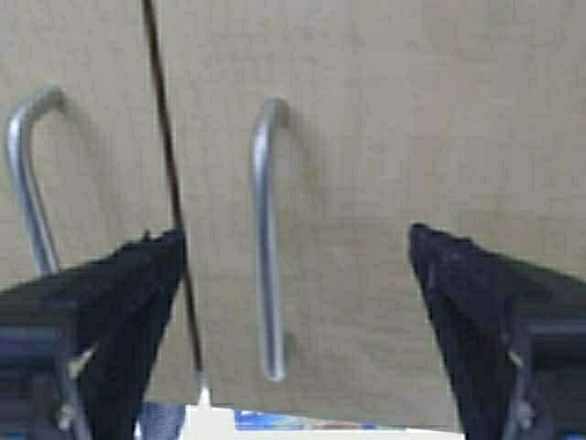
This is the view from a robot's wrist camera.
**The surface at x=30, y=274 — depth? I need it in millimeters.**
About 256 millimeters

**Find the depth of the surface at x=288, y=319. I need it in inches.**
About 9.8 inches

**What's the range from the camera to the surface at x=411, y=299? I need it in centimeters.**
About 23.6 centimeters

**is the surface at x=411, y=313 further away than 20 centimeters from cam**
Yes

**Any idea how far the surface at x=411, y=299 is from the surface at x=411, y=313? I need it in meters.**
About 0.007 meters

